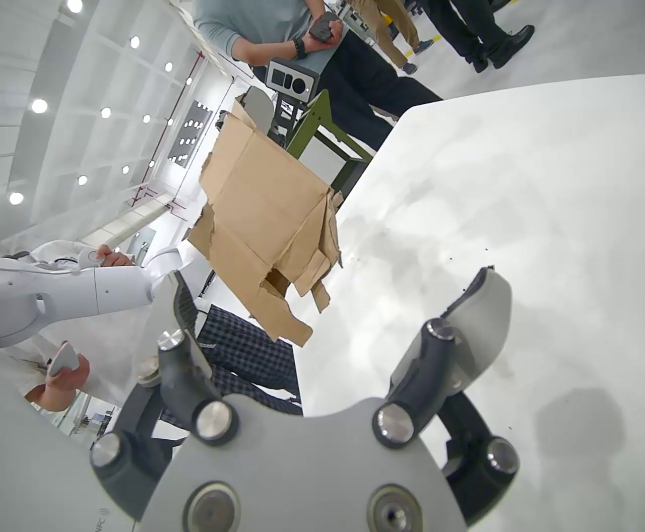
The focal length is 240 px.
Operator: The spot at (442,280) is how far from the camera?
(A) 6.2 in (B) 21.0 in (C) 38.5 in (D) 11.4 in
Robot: D
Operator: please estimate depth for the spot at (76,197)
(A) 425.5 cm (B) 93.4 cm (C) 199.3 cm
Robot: A
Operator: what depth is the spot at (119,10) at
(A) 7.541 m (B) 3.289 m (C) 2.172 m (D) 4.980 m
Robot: B
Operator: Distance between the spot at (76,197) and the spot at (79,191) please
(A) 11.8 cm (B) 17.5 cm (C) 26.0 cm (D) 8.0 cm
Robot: A
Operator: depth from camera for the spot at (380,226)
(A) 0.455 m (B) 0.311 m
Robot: A
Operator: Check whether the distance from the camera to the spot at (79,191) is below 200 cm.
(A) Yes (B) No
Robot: B
